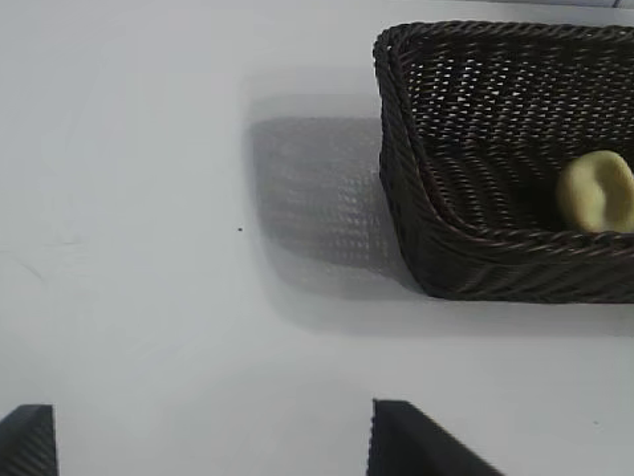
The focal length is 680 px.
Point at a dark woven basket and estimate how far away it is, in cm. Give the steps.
Position in the image: (492, 104)
Endpoints: (504, 24), (504, 298)
Size in pixels = 298 − 24 = 274 px
Physical size ≈ 18.5 cm
Distance from the camera = focal length × physical size ÷ size in pixels = 680 × 18.5 ÷ 274 = 45.9 cm
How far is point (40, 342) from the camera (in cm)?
40.6
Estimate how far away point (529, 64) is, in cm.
47.8
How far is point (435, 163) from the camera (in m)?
0.51
